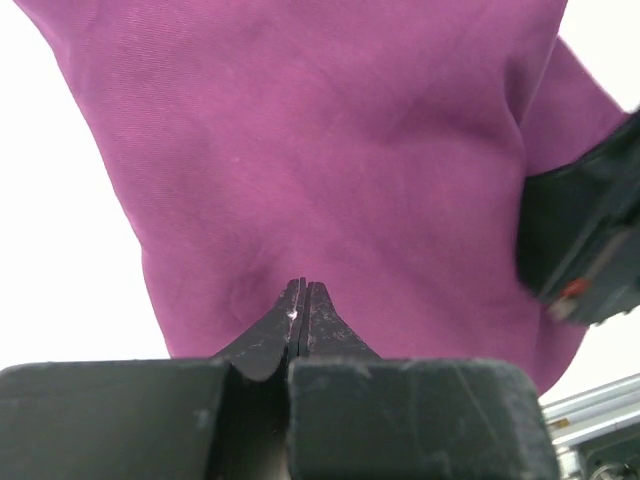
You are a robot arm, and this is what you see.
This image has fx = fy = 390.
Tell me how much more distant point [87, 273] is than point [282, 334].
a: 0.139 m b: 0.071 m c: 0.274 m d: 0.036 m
a
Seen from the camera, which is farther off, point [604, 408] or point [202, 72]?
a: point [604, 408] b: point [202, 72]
a
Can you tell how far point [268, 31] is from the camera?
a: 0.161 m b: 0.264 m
a
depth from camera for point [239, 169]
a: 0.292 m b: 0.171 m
b
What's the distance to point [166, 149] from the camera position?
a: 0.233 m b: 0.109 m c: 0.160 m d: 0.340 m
c
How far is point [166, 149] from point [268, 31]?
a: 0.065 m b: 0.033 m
a
